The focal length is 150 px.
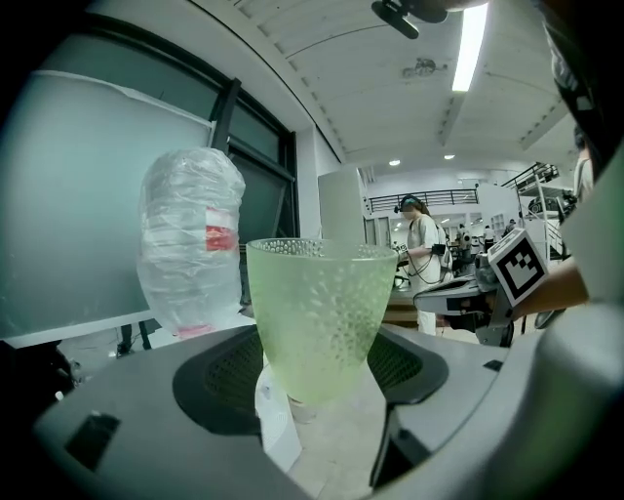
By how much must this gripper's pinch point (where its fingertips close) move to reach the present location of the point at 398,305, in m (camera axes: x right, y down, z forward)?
(1.261, 0.759, 1.834)

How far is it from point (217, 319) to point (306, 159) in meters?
1.760

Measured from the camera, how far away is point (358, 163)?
2.446m

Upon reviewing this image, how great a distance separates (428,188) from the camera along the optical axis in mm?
5296

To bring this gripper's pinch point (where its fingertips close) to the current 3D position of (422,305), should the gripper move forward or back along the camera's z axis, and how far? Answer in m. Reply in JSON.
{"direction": "forward", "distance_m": 0.088}

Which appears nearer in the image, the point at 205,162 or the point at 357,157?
the point at 205,162

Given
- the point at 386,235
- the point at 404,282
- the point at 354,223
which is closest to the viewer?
the point at 354,223

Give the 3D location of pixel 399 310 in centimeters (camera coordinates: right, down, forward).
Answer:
(130.1, 89.7, 195.2)

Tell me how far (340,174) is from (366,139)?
1503 millimetres

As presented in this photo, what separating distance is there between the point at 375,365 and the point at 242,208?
4.338 feet

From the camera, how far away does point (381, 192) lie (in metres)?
6.265

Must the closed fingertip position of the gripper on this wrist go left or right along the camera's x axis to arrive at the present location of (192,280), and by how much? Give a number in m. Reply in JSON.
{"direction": "left", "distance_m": 0.250}

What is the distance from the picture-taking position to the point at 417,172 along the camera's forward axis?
5425 mm

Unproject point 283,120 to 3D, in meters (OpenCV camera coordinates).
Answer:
(-0.357, -1.563, 1.411)

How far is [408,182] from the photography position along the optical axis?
5702mm

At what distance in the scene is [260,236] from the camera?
1.383 meters

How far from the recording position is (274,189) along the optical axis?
1.484 metres

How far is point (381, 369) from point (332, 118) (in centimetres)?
257.8

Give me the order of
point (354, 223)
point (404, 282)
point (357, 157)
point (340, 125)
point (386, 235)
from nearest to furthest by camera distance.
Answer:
point (354, 223) → point (386, 235) → point (340, 125) → point (357, 157) → point (404, 282)

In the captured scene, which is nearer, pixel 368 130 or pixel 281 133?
pixel 281 133

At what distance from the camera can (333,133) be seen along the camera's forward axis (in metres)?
1.982

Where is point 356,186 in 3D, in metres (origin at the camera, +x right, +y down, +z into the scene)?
(0.413, -0.617, 1.307)

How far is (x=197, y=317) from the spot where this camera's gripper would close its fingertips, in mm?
296

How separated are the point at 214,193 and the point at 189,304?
247mm

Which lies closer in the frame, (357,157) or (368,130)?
(368,130)

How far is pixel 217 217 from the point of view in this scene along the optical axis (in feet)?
1.000

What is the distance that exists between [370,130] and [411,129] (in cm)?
69.4
